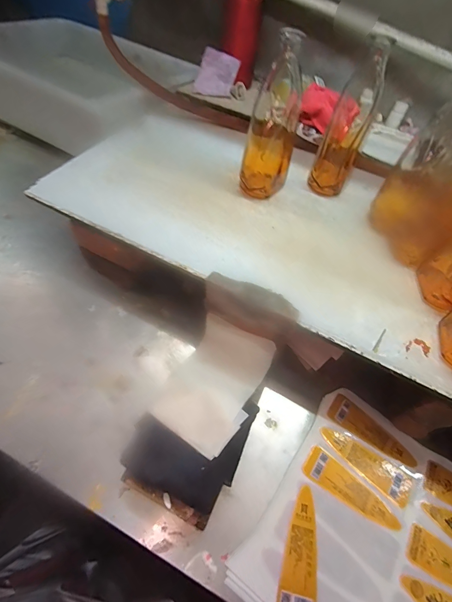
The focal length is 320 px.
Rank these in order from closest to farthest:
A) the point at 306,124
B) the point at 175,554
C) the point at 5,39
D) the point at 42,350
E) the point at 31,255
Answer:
the point at 175,554 < the point at 42,350 < the point at 31,255 < the point at 306,124 < the point at 5,39

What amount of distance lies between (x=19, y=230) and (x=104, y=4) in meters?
0.453

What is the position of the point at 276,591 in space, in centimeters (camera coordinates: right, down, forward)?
(5.5, 31.9, 35.1)

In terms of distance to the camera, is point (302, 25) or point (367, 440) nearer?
point (367, 440)

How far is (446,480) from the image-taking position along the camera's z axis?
1.455 ft

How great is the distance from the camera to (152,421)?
0.384 metres

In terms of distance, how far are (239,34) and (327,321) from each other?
2.319 feet

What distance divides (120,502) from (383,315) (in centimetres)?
41.2

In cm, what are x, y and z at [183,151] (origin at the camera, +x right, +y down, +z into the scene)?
(-7.8, -27.5, 59.0)

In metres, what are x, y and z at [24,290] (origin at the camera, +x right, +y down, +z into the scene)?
(-0.354, -0.019, 0.561)

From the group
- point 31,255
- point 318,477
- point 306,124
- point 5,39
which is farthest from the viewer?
point 5,39

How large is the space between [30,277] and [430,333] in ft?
2.119

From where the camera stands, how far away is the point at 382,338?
0.404m

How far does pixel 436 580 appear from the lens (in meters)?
0.377

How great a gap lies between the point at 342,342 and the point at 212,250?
22.4 cm

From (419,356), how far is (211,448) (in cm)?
27.6

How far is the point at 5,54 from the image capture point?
2.729ft

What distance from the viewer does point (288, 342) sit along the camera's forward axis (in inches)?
17.02

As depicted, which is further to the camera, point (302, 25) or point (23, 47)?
point (23, 47)

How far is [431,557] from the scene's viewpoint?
39.1cm

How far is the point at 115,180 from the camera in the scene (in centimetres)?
55.3

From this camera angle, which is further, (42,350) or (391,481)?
(42,350)

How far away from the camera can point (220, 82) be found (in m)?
0.787
